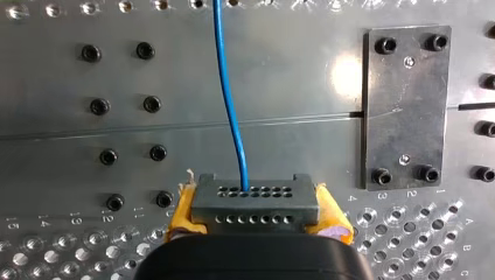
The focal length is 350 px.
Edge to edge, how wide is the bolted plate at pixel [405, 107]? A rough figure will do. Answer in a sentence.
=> The true width of the bolted plate at pixel [405, 107] is 5 centimeters.
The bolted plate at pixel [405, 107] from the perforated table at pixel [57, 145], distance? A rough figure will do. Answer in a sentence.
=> Between the bolted plate at pixel [405, 107] and the perforated table at pixel [57, 145], the distance is 21 centimeters.
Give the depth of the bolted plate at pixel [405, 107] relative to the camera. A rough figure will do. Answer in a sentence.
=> The estimated depth of the bolted plate at pixel [405, 107] from the camera is 22 centimeters.
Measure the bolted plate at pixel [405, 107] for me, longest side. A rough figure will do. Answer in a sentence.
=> The longest visible dimension of the bolted plate at pixel [405, 107] is 10 centimeters.
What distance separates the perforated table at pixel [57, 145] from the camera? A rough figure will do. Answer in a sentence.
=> As far as I can tell, the perforated table at pixel [57, 145] is 21 centimeters from the camera.
